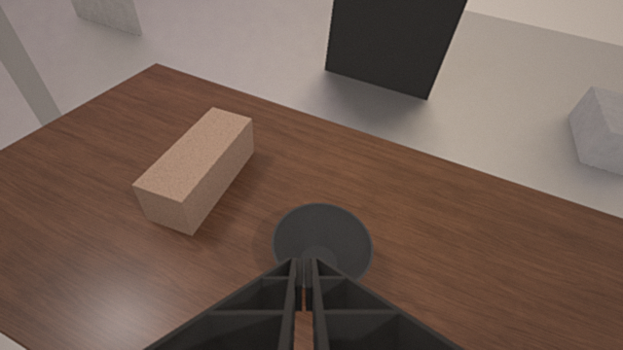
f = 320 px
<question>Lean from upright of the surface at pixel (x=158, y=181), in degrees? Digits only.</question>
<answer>90</answer>
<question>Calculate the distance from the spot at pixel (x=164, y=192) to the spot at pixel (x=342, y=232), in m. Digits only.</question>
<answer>0.23</answer>
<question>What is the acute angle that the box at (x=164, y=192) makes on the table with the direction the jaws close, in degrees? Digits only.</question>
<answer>70</answer>
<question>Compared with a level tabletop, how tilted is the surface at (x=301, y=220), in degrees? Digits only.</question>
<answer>55</answer>
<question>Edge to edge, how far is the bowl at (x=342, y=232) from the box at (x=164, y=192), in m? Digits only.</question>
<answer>0.11</answer>
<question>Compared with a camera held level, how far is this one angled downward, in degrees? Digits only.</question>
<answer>46</answer>
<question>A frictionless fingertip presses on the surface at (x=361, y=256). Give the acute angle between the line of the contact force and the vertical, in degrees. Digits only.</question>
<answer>56</answer>
